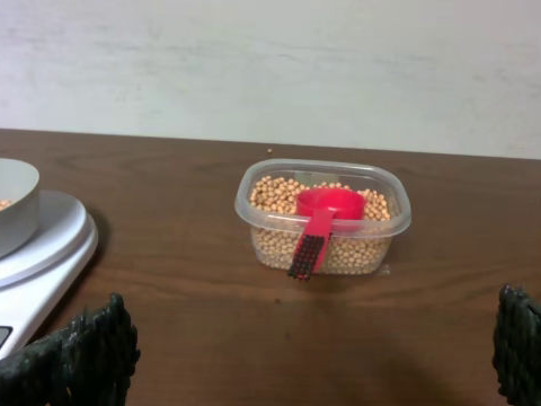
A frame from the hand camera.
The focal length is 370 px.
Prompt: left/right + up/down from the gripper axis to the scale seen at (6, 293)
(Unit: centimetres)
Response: Move 23.3 centimetres to the left and 11.0 centimetres down.

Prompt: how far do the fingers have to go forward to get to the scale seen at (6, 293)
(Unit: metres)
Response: The scale seen at (6, 293) is 0.151 metres ahead.

